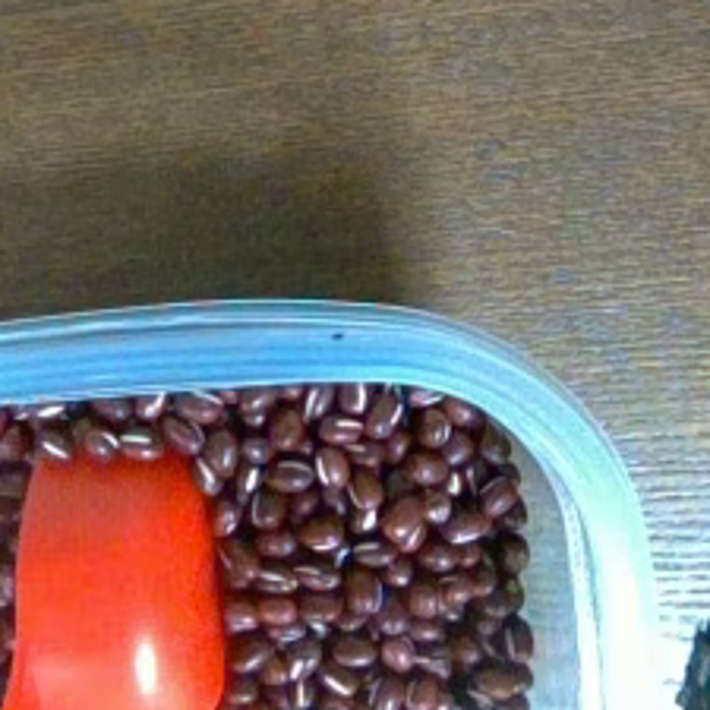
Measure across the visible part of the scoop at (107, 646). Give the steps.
True size ≈ 3.6 cm
Opposite edges: (18, 627), (225, 671)
Size in pixels = √((225 − 18)² + (671 − 627)²) = 212 px
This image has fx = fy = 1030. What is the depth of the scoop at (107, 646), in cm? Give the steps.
Distance = focal length × true size / size in pixels = 1030 × 3.6 / 212 = 17.5 cm
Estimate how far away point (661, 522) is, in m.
0.222
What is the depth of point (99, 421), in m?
0.177
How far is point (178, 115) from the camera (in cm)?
22.4
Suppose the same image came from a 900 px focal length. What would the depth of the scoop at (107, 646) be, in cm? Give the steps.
Distance = focal length × true size / size in pixels = 900 × 3.6 / 212 = 15.3 cm
